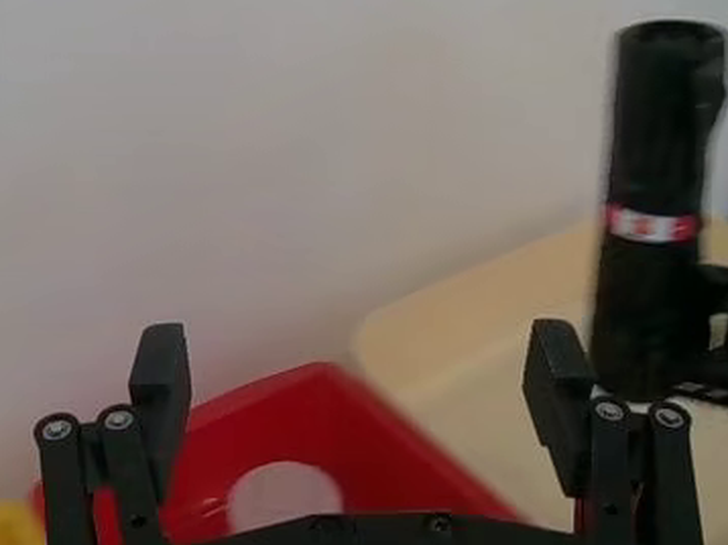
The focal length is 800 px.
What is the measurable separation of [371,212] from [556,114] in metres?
0.183

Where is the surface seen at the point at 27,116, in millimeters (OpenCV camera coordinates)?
(-152, -70, 359)

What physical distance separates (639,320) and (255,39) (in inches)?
9.37

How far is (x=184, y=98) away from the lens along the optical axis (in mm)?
407

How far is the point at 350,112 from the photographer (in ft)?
1.588

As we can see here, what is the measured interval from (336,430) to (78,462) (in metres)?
0.337

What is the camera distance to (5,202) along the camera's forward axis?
1.214 feet

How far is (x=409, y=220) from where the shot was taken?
0.565m

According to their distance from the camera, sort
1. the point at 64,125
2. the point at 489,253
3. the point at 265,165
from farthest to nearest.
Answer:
the point at 489,253 > the point at 265,165 > the point at 64,125

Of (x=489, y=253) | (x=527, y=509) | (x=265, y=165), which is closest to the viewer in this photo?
(x=265, y=165)

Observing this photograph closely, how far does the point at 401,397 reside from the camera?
0.562 meters

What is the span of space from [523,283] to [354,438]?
24.3 cm

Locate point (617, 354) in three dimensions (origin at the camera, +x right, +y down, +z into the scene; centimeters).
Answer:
(10.4, 3.4, 33.2)

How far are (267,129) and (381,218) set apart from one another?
4.90 inches

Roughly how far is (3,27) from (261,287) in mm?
220

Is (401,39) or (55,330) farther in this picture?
(401,39)

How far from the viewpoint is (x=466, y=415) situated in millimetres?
585

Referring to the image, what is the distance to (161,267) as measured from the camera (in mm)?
445

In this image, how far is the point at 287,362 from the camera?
547 millimetres

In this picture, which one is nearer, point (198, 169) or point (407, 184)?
point (198, 169)

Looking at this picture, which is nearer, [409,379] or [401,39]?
[401,39]

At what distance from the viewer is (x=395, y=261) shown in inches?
22.68

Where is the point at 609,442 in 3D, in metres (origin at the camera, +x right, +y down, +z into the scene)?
(0.045, 0.031, 0.148)
